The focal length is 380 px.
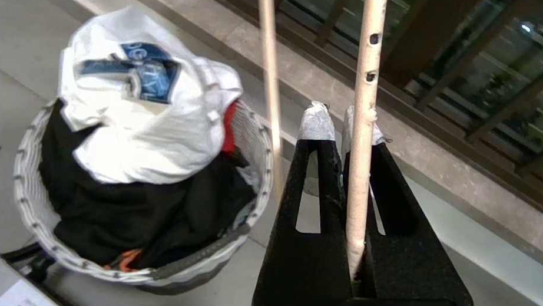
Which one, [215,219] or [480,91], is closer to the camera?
[215,219]

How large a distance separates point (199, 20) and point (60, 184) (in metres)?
0.426

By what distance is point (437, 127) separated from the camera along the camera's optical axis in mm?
757

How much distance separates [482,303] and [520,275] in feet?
0.472

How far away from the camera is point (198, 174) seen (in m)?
0.592

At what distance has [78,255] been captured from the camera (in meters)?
0.533

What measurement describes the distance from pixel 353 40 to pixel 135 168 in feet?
1.656

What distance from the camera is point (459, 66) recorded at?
66.1cm

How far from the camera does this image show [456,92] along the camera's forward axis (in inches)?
28.71

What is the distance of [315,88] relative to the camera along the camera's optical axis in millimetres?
794

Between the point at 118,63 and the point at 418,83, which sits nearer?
the point at 118,63

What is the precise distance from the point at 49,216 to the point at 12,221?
332 mm

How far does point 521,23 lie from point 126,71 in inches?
23.41

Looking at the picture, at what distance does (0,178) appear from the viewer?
33.20 inches

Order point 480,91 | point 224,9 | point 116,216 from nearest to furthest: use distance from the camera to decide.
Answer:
point 116,216 < point 480,91 < point 224,9

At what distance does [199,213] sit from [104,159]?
149 millimetres

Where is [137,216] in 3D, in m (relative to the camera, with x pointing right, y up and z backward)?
(-0.191, -0.091, -0.574)

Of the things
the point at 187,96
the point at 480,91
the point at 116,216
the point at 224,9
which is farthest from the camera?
the point at 224,9

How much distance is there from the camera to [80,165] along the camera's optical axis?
0.574 meters

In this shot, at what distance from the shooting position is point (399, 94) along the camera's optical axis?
2.535ft

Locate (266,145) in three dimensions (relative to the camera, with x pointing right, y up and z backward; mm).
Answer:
(-7, 12, -628)

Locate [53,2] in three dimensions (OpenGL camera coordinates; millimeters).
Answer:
(-582, 405, -1049)

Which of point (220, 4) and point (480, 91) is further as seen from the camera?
point (220, 4)
